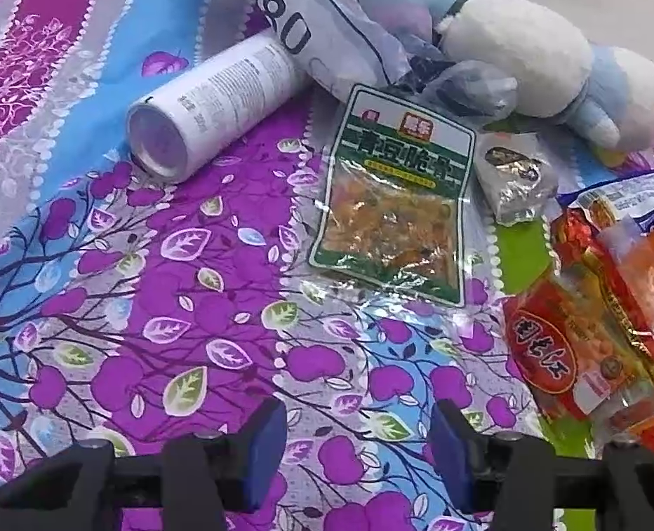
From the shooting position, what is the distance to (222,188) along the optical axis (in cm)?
32.3

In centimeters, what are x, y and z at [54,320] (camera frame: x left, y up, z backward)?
(13.1, -2.5, -22.7)

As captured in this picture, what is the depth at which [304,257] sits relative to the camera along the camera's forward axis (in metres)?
0.301

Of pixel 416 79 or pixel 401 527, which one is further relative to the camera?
pixel 416 79

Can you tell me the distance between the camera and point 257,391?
0.239m

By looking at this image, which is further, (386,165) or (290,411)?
(386,165)

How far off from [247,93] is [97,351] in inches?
7.48

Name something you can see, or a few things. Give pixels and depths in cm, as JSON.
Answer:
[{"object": "green bean-snack bag", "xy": [396, 192], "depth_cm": 34.9}, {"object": "white cylinder can", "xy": [213, 108], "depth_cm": 30.8}, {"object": "white-and-blue plush toy", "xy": [556, 59], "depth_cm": 38.5}, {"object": "small silver packet", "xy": [515, 170], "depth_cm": 36.0}]

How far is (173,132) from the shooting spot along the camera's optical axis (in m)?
0.295

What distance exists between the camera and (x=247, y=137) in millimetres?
367

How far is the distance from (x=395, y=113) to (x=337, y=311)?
148 mm

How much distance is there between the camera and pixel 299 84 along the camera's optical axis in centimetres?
37.8

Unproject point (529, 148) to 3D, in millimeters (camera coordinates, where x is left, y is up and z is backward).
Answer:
(-161, 96, -394)

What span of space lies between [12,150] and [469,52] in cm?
35.7

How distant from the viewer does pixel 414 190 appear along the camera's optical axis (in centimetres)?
35.5

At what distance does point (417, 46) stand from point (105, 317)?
340 millimetres

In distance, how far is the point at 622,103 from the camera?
1.316ft

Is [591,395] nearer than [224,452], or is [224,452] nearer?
[224,452]
